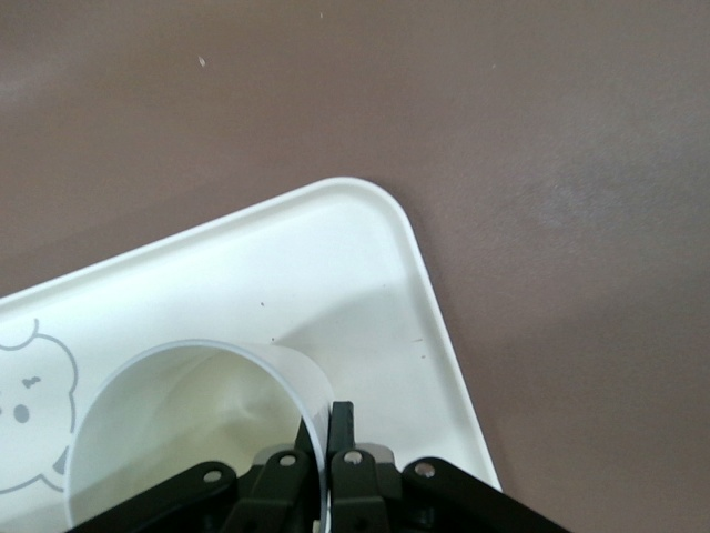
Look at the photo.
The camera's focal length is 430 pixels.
Q1. Looking at this photo, what's the depth of pixel x=193, y=393? Answer in a sentence.
A1. The depth is 172 millimeters.

Q2. what is distance of the tray @ x=334, y=255 to the camera
Tell me briefly.
A2. 207 millimeters or so.

Q3. What's the depth of the cup @ x=190, y=416 in this frame? Tell me briefly.
A3. Around 171 millimeters.

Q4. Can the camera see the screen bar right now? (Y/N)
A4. N

